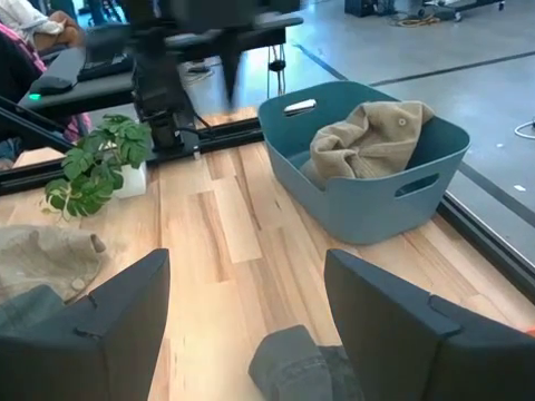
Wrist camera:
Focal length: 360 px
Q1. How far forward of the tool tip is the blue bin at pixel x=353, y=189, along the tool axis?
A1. 27.4 centimeters.

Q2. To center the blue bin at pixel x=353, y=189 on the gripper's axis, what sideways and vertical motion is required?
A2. 13.7 centimeters to the right, 6.8 centimeters down.

